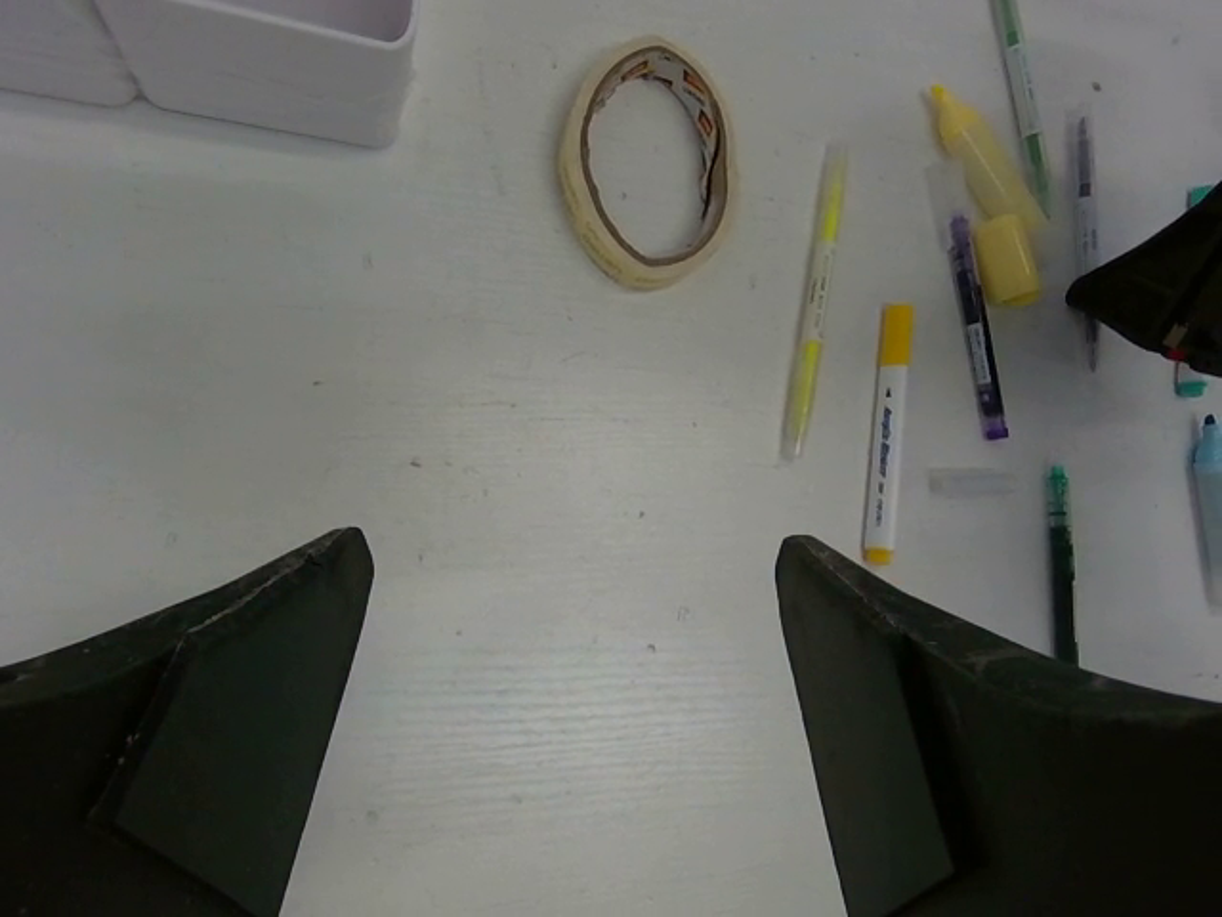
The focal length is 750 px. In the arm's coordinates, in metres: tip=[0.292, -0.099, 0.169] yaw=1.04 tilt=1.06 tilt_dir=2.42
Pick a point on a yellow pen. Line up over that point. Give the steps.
Yellow pen: at (799, 402)
Spot straight below the gripper: (462, 560)
Offset right in the picture: about 0.146 m
Offset up in the picture: about 0.072 m
Picture right, in the arm's axes = (cos(yaw), sin(yaw)) = (cos(1.04), sin(1.04)) = (0.506, 0.862)
Picture up, in the arm's axes = (-sin(yaw), cos(yaw)) = (-0.862, 0.506)
Move = offset right * picture right + offset up * picture up = 0.146 * (0.506, 0.862) + 0.072 * (-0.862, 0.506) = (0.012, 0.162) m
New position = tip + move = (0.292, -0.099) + (0.012, 0.162) = (0.304, 0.063) m
Distance to move = sqrt(0.012^2 + 0.162^2) = 0.162 m
Lined up already (within 0.02 m)? 0.162 >= 0.02, so no
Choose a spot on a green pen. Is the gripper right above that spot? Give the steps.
Green pen: at (1016, 52)
Spot straight below the gripper: (462, 560)
Offset right in the picture: about 0.277 m
Offset up in the picture: about 0.266 m
Picture right, in the arm's axes = (cos(yaw), sin(yaw)) = (cos(1.04), sin(1.04)) = (0.506, 0.862)
Picture up, in the arm's axes = (-sin(yaw), cos(yaw)) = (-0.862, 0.506)
Move = offset right * picture right + offset up * picture up = 0.277 * (0.506, 0.862) + 0.266 * (-0.862, 0.506) = (-0.089, 0.373) m
New position = tip + move = (0.292, -0.099) + (-0.089, 0.373) = (0.203, 0.274) m
Distance to move = sqrt((-0.089)^2 + 0.373^2) = 0.383 m
Lined up (within 0.02 m)? 0.383 >= 0.02, so no
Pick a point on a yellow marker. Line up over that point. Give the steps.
Yellow marker: at (898, 316)
Spot straight below the gripper: (462, 560)
Offset right in the picture: about 0.198 m
Offset up in the picture: about 0.116 m
Picture right, in the arm's axes = (cos(yaw), sin(yaw)) = (cos(1.04), sin(1.04)) = (0.506, 0.862)
Picture up, in the arm's axes = (-sin(yaw), cos(yaw)) = (-0.862, 0.506)
Move = offset right * picture right + offset up * picture up = 0.198 * (0.506, 0.862) + 0.116 * (-0.862, 0.506) = (0.000, 0.229) m
New position = tip + move = (0.292, -0.099) + (0.000, 0.229) = (0.292, 0.130) m
Distance to move = sqrt(0.000^2 + 0.229^2) = 0.229 m
Lined up already (within 0.02 m)? 0.229 >= 0.02, so no
